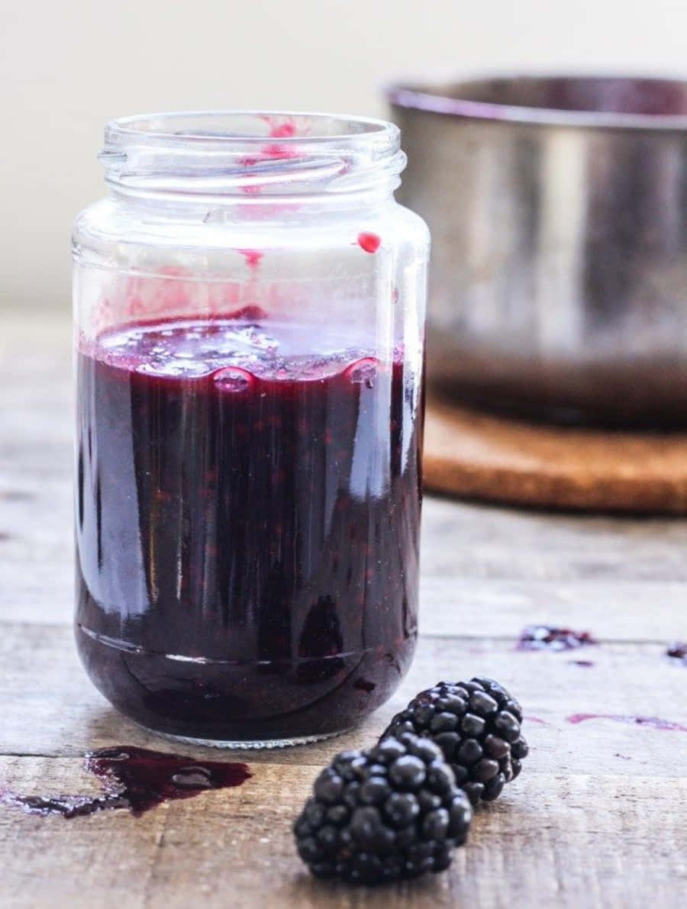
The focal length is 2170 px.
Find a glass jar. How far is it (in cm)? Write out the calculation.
Location: (246, 425)
Edge pixels: (246, 743), (251, 117)
Size in pixels = √((251 − 246)² + (743 − 117)²) = 626 px
Physical size ≈ 12.9 cm
Distance = focal length × physical size / size in pixels = 2170 × 12.9 / 626 = 44.7 cm
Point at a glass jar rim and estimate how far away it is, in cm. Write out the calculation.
Location: (252, 153)
Edge pixels: (101, 153), (404, 156)
Size in pixels = √((404 − 101)² + (156 − 153)²) = 303 px
Physical size ≈ 6.2 cm
Distance = focal length × physical size / size in pixels = 2170 × 6.2 / 303 = 44.4 cm
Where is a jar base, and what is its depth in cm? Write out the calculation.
Location: (247, 742)
Edge pixels: (137, 724), (349, 730)
Size in pixels = √((349 − 137)² + (730 − 724)²) = 212 px
Physical size ≈ 4.5 cm
Distance = focal length × physical size / size in pixels = 2170 × 4.5 / 212 = 46.1 cm
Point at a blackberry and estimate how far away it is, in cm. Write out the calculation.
Location: (382, 813)
Edge pixels: (297, 846), (456, 786)
Size in pixels = √((456 − 297)² + (846 − 786)²) = 170 px
Physical size ≈ 3.1 cm
Distance = focal length × physical size / size in pixels = 2170 × 3.1 / 170 = 39.6 cm
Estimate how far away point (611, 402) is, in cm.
65.0
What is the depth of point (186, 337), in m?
0.449
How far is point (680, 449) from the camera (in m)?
0.651
